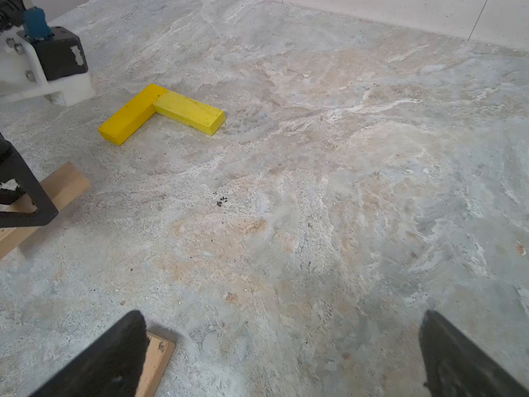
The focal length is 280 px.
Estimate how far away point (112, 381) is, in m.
0.076
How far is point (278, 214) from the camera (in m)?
0.264
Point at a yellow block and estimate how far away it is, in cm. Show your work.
Position in the image: (122, 124)
Edge pixels: (107, 138), (162, 87)
Size in the image = √((162 − 107)² + (138 − 87)²) = 75 px
Real size ≈ 9.0 cm
Distance = focal length × real size ÷ size in the image = 280 × 9.0 ÷ 75 = 33.6 cm
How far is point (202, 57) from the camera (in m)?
0.433
